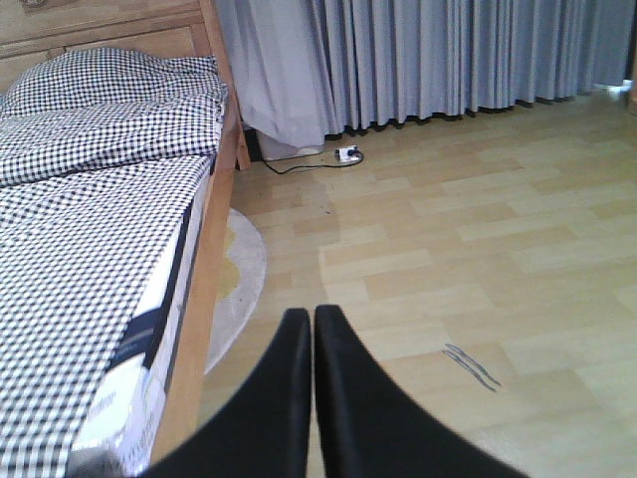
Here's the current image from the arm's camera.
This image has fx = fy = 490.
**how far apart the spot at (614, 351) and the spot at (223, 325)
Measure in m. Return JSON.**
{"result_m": 1.07}

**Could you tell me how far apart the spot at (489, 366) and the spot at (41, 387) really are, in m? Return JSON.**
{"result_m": 1.02}

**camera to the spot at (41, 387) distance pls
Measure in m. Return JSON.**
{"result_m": 0.75}

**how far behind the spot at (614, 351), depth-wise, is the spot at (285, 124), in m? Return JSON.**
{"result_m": 1.24}

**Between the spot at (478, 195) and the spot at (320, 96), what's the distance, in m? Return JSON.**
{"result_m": 1.02}

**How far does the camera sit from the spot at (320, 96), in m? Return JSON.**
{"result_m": 2.61}

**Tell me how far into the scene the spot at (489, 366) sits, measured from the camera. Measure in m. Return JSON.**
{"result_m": 1.27}

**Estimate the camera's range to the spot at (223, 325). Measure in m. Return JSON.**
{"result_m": 1.53}

